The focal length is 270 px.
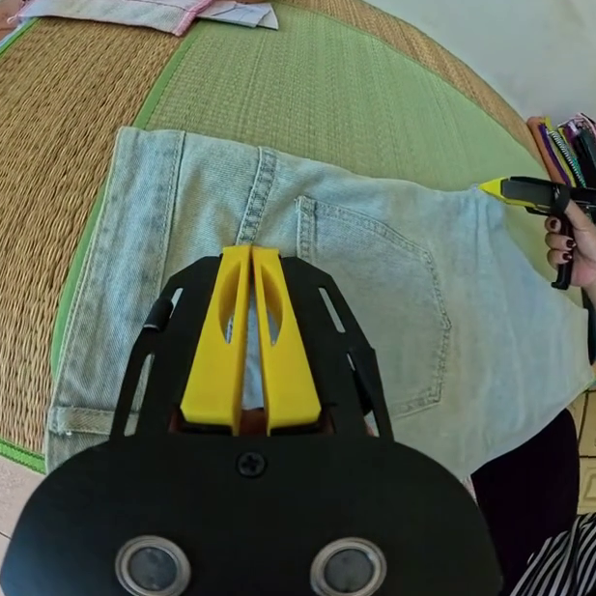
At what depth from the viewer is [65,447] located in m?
0.136

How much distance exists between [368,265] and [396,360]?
4.15 inches

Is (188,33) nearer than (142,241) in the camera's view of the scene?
No

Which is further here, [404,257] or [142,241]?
[404,257]

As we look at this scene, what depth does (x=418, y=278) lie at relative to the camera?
31.8 centimetres

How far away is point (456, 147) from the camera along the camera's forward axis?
493 millimetres

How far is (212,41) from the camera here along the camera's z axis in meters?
0.322

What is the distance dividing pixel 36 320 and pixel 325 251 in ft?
0.965

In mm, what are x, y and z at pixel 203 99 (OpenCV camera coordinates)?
(-123, -272, 293)

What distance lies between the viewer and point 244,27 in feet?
1.170

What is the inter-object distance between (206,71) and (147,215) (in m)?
0.289

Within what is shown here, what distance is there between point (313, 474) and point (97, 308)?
213mm

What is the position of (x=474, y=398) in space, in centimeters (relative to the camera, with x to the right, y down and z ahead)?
(25.2, 14.6, 33.5)

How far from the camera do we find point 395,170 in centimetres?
39.3

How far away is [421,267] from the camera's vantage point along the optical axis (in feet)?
1.067

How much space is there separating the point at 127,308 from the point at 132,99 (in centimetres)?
29.4

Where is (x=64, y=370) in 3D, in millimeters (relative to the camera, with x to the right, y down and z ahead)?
(-175, 63, 157)

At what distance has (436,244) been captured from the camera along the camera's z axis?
35.1 centimetres

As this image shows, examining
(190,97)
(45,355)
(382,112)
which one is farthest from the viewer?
(382,112)

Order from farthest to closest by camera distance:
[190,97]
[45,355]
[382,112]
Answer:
[382,112]
[190,97]
[45,355]

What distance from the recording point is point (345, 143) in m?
0.367

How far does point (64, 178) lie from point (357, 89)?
1.671 ft

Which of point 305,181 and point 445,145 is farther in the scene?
point 445,145
